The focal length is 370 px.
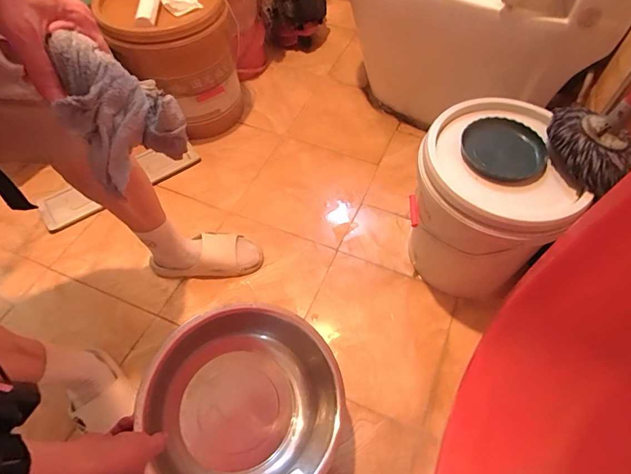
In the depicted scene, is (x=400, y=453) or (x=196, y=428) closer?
(x=196, y=428)

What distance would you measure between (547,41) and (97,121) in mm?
863

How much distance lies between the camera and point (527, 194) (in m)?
0.575

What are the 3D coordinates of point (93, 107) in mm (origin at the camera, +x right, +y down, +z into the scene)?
(-183, -108, 331)

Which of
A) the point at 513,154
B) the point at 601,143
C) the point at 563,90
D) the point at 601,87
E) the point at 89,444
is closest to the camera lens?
the point at 89,444

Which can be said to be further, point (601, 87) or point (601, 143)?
point (601, 87)

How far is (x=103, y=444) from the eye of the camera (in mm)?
406

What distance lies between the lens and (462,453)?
689 mm

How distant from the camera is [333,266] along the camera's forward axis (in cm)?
90.1

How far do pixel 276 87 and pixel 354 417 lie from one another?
1.066m

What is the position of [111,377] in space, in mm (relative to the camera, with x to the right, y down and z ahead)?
(-395, 276, 774)

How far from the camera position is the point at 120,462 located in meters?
0.405

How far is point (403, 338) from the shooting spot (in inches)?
31.41

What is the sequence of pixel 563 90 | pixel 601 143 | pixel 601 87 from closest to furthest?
pixel 601 143, pixel 601 87, pixel 563 90

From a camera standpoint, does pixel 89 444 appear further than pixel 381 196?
No

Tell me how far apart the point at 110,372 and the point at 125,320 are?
0.448 feet

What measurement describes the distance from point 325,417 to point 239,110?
0.969 metres

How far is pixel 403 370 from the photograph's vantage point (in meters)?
0.760

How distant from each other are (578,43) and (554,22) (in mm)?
67

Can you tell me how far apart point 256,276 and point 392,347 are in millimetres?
356

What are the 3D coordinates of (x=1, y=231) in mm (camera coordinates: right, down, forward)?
(-821, -13, 1075)

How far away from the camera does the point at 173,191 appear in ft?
3.490

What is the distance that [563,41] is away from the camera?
2.397 ft
